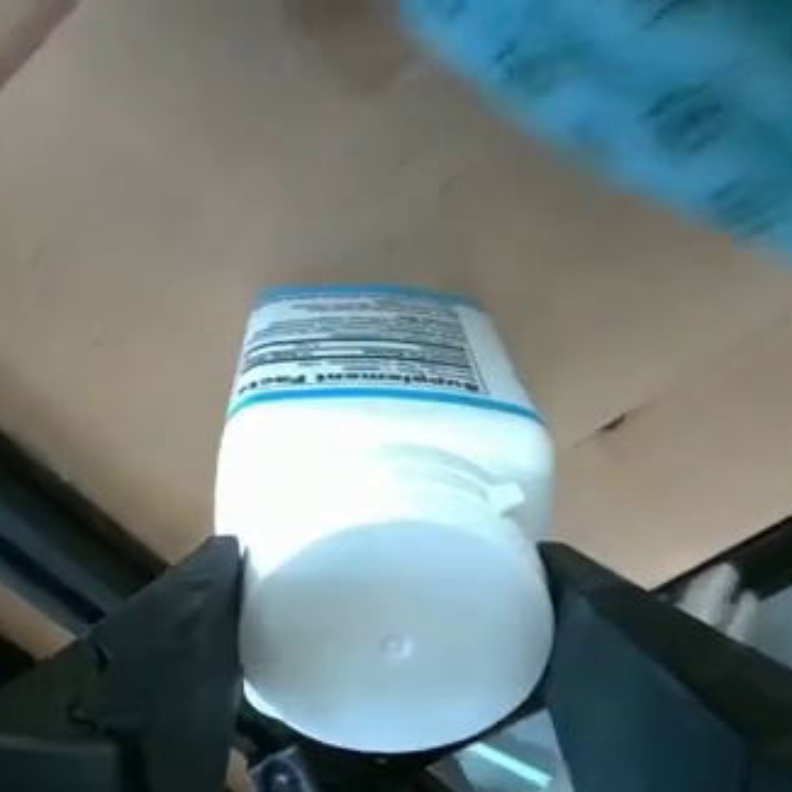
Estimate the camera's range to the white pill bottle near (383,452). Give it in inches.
3.9 in
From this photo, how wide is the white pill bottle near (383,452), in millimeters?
46 mm
